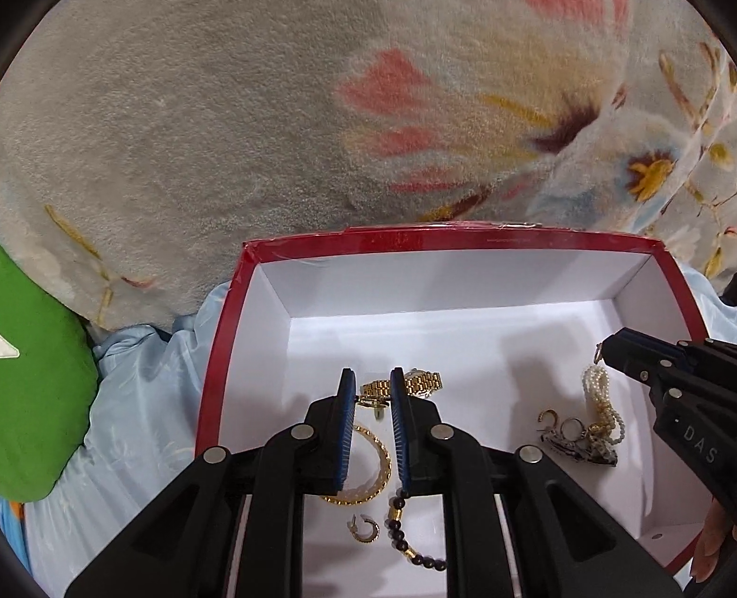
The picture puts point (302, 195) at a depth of 17 cm.
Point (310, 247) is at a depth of 17 cm.
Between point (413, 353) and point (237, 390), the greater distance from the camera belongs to point (413, 353).
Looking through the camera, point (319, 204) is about 18 cm away.
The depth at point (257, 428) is 16 cm.
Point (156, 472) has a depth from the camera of 15 cm.
